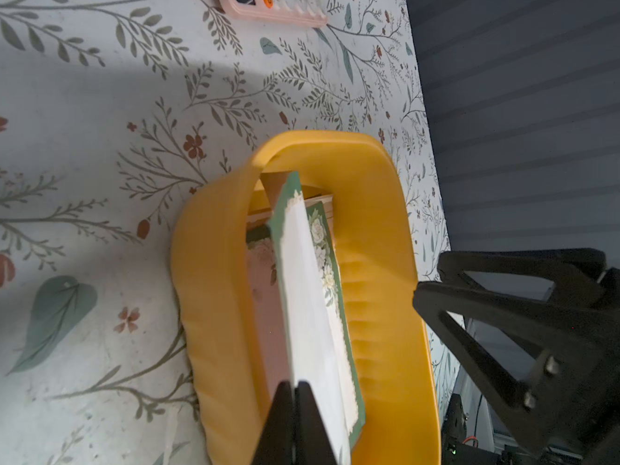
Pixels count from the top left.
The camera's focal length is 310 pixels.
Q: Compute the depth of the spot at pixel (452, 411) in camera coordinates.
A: 48.8 cm
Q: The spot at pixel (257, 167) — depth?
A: 11.2 cm
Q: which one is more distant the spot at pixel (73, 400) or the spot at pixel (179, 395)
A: The spot at pixel (179, 395)
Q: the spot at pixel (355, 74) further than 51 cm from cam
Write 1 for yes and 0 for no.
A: 0
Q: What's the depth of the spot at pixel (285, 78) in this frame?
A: 23.1 cm
